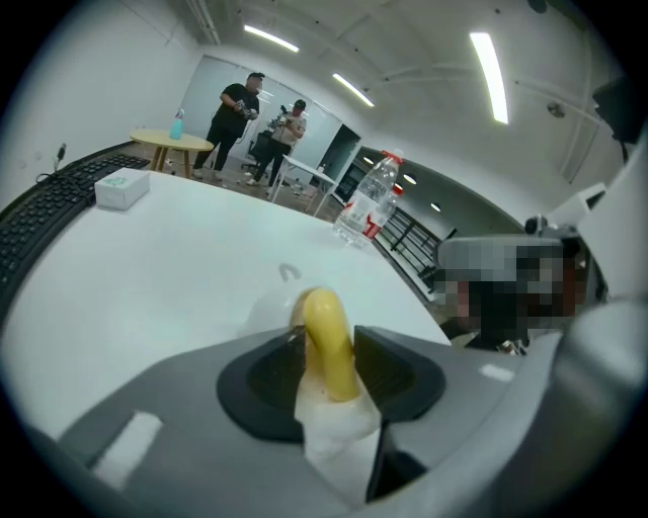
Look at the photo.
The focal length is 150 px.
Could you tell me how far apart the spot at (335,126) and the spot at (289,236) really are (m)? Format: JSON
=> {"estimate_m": 5.24}
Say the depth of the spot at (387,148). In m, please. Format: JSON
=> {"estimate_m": 3.60}
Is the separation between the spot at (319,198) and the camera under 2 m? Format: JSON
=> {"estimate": false}
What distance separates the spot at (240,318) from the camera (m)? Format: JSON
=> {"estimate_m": 0.14}
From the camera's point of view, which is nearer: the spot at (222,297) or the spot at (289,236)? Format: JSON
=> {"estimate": "spot at (222,297)"}
